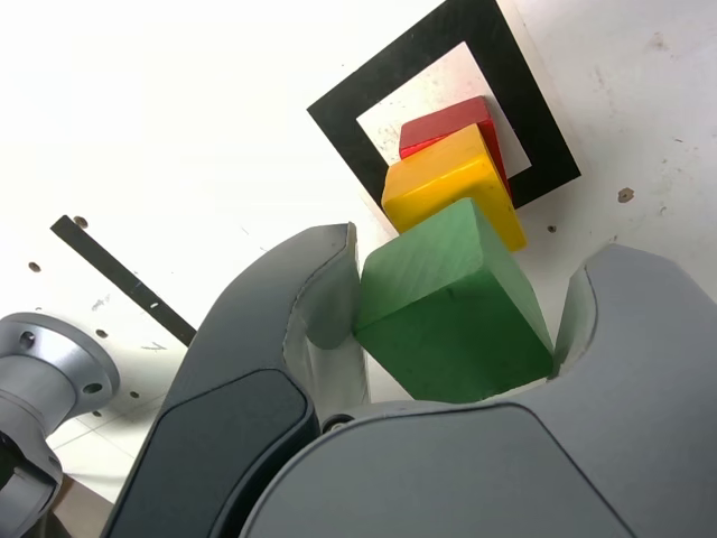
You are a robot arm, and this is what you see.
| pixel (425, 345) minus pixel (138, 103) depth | -118 mm. |
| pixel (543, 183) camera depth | 226 mm. |
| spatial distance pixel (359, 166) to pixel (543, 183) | 97 mm. |
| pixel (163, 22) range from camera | 207 mm. |
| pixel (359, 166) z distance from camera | 234 mm. |
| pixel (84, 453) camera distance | 440 mm. |
